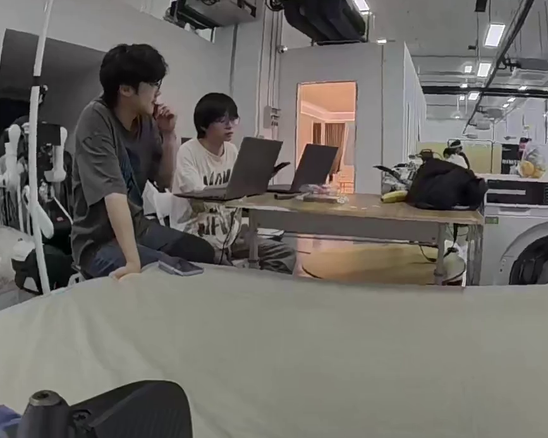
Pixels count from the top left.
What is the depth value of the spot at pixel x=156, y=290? About 35.3 in.
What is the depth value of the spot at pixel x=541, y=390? About 14.1 in.
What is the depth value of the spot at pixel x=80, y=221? About 53.5 in.
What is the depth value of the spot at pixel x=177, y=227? About 71.0 in.
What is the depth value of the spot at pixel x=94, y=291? About 34.1 in.
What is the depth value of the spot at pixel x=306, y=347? About 23.3 in.
